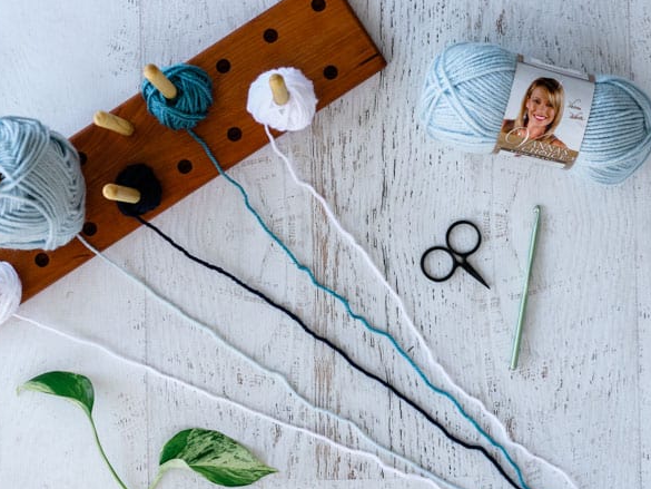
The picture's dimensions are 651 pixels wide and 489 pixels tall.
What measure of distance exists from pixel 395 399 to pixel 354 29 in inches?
15.6

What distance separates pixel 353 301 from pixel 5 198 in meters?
0.37

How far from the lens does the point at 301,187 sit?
2.85 ft

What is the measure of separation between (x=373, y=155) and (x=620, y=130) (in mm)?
251

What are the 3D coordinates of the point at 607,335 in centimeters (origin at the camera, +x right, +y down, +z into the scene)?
(30, 10, 86)

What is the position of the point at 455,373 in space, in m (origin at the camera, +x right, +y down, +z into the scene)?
(0.14, 0.14, 0.86)

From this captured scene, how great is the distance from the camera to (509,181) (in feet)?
2.83

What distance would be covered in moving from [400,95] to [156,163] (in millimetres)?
273

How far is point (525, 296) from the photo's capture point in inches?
33.5

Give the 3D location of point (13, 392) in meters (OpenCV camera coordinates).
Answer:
(-0.35, 0.17, 0.87)

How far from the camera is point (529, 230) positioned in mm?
862

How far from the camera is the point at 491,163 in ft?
2.83

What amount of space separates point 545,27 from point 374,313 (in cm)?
36

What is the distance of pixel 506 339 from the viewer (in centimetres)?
86

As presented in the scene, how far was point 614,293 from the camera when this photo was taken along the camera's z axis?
2.83 ft

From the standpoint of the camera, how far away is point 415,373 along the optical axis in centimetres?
86

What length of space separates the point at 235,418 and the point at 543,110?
1.50 ft

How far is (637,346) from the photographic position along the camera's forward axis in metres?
0.86
